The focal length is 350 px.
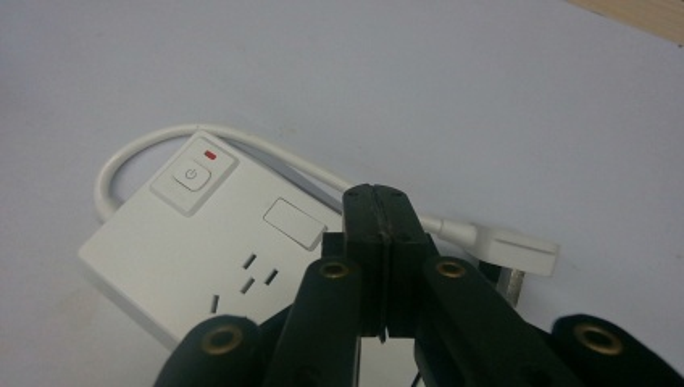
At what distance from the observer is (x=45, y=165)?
20.6cm

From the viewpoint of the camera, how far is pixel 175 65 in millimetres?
241

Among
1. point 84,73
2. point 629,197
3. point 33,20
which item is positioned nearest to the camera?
point 629,197

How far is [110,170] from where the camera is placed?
0.197 metres

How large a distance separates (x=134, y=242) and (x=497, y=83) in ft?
0.787

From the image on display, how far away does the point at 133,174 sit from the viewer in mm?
203

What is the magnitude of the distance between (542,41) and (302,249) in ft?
0.781

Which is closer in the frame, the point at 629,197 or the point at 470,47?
the point at 629,197

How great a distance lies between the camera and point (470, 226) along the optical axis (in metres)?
0.172

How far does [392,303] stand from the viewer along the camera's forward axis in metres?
0.078

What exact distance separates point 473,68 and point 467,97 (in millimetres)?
27

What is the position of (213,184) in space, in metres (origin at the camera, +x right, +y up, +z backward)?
(-0.063, 0.004, -0.173)

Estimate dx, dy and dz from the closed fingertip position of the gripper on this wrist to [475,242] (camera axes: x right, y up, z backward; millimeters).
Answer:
(55, -17, -55)

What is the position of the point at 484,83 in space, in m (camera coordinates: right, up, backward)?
(0.099, 0.076, -0.240)

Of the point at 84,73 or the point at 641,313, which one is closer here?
the point at 641,313

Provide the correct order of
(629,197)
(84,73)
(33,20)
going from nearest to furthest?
1. (629,197)
2. (84,73)
3. (33,20)

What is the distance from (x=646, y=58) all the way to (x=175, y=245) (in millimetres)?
336

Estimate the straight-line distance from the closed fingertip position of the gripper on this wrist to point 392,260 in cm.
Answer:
3.7

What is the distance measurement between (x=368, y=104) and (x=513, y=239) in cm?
12.3

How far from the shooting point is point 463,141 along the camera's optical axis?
0.220m

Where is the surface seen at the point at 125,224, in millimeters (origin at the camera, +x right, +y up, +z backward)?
(-103, -15, -166)

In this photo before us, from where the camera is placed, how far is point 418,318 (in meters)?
0.076

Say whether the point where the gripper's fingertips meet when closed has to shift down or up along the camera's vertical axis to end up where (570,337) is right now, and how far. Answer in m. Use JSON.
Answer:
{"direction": "down", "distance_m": 0.017}

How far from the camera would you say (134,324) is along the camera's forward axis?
0.171 meters

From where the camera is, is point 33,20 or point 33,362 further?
point 33,20

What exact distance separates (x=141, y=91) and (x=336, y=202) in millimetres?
152

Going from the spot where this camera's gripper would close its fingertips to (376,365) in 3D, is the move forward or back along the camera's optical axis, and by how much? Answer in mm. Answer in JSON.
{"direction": "forward", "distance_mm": 31}
